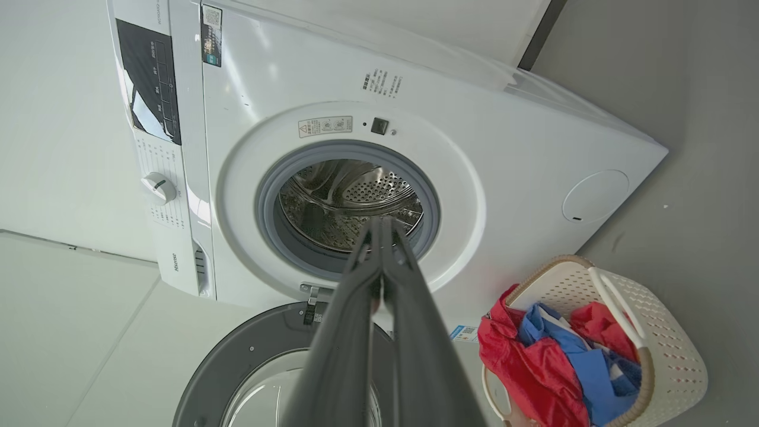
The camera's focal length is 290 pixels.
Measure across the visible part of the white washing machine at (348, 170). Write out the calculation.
Actual size ≈ 83.2 cm
Endpoints: (134, 142), (617, 207)
Size in the image = √((617 − 134)² + (207 − 142)²) = 487 px
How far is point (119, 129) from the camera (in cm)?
103.9
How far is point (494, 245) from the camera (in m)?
0.566
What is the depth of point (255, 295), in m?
0.656
